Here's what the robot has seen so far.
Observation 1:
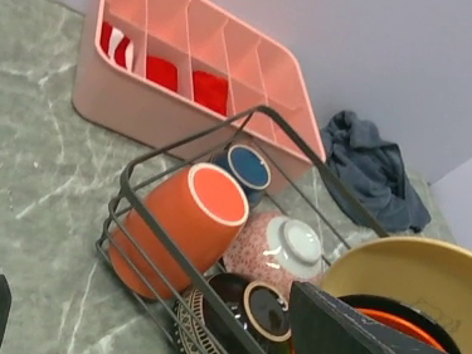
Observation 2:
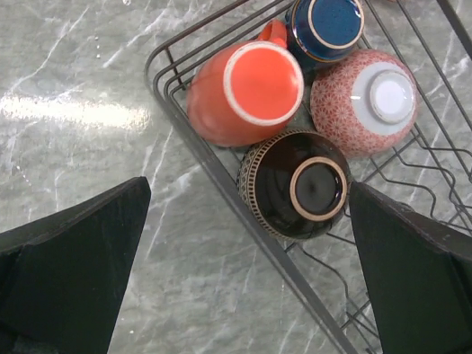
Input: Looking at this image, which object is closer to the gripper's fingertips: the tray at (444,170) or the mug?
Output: the mug
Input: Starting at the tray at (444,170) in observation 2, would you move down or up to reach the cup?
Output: up
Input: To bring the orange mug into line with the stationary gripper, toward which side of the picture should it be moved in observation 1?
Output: left
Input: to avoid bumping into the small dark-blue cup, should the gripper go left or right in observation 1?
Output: left
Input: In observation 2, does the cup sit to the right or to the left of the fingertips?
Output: right
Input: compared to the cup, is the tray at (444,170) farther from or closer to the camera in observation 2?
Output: farther
